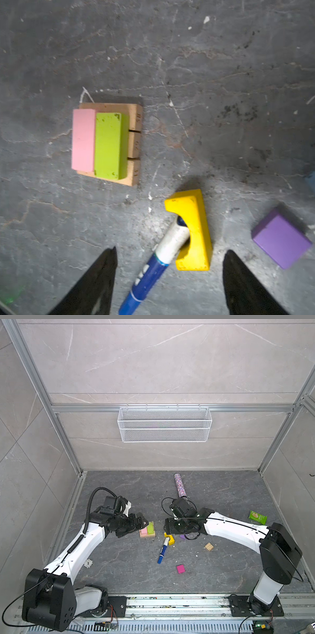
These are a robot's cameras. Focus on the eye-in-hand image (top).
What's the distance between the gripper's fingertips and the marker pen at (146, 277)? Answer in a sentence.
I estimate 10.5 cm.
how far till the fingertips are even with the yellow arch at (197, 216)
Tell me briefly.
About 4.8 cm, forward only.
The yellow arch at (197, 216), left of the hand or right of it? Tell me briefly.
Easy: right.
